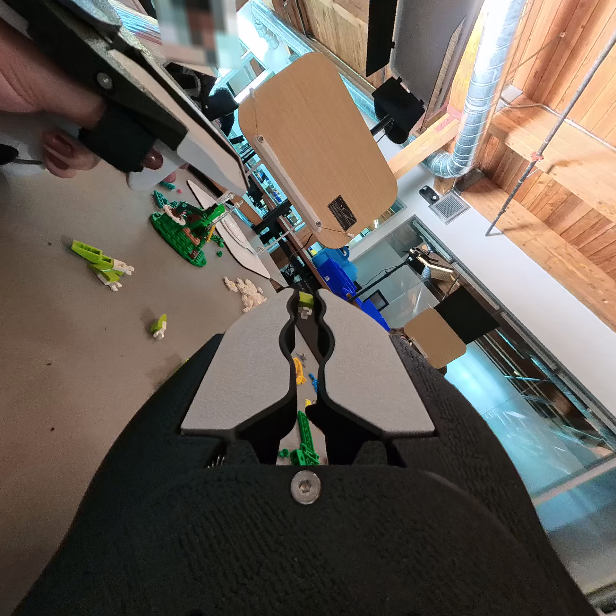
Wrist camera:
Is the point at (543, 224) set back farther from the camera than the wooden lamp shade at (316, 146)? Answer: Yes.
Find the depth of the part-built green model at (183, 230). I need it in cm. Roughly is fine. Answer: 32 centimeters.
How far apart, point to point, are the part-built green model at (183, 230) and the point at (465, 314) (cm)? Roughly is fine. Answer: 160 centimeters.
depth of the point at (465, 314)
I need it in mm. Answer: 1496 millimeters.
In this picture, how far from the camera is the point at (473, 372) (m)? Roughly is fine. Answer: 3.50 meters.
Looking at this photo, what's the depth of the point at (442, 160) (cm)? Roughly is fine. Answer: 302 centimeters.
